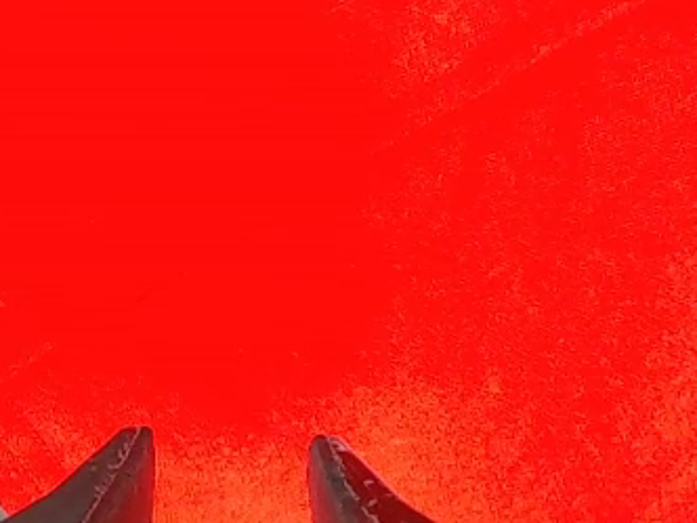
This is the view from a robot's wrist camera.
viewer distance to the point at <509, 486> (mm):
175
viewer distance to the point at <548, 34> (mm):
142
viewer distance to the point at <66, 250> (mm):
155
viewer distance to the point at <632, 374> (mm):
165
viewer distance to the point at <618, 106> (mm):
146
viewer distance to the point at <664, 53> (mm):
143
